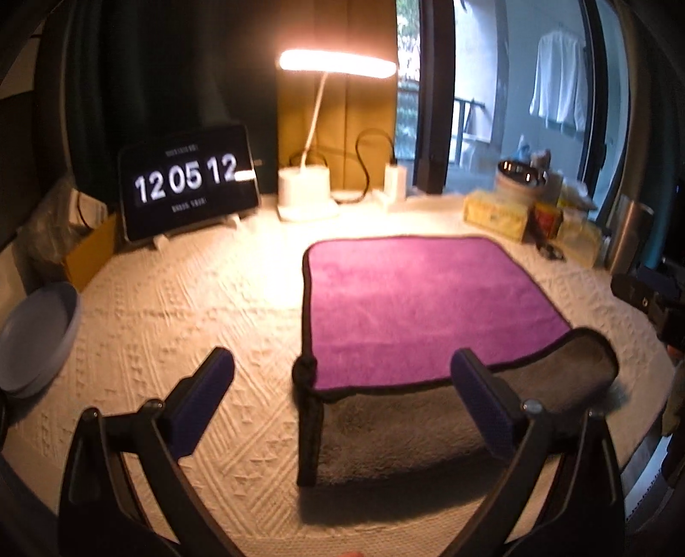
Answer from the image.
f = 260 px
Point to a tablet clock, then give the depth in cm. (189,180), 37.0cm
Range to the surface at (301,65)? 23.3cm
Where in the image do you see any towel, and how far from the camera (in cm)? (420,300), 26.0cm
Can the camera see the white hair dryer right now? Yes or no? no
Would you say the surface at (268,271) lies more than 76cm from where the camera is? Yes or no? no
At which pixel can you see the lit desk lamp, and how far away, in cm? (308,193), 43.6cm
